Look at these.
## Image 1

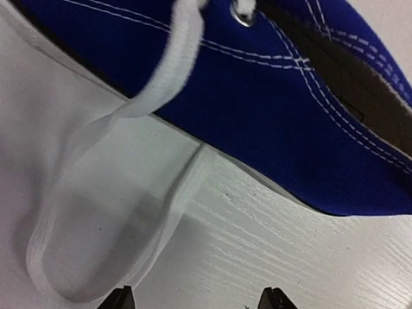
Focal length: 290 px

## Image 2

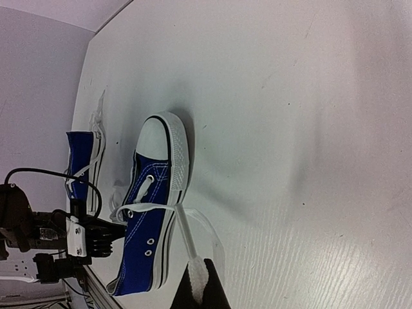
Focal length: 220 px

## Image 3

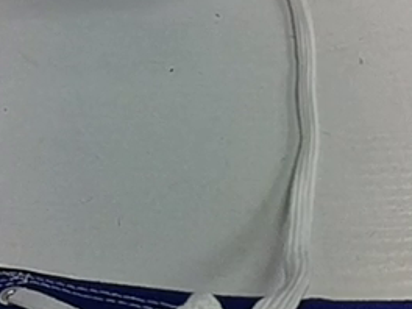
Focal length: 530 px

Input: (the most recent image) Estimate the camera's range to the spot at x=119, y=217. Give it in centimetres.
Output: roughly 21.6 cm
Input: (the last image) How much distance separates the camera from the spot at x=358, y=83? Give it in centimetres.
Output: roughly 23.5 cm
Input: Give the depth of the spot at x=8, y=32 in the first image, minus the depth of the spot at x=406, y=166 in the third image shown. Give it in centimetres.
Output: -9.5 cm
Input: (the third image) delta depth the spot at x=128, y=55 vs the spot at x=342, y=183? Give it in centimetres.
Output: roughly 5.2 cm
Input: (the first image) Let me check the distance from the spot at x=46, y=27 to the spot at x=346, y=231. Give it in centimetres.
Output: roughly 18.2 cm
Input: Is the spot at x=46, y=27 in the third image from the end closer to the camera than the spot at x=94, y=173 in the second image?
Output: yes
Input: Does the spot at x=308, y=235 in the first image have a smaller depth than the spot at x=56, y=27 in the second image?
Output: yes
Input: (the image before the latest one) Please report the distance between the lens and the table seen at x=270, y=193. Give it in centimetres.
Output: roughly 18.9 cm
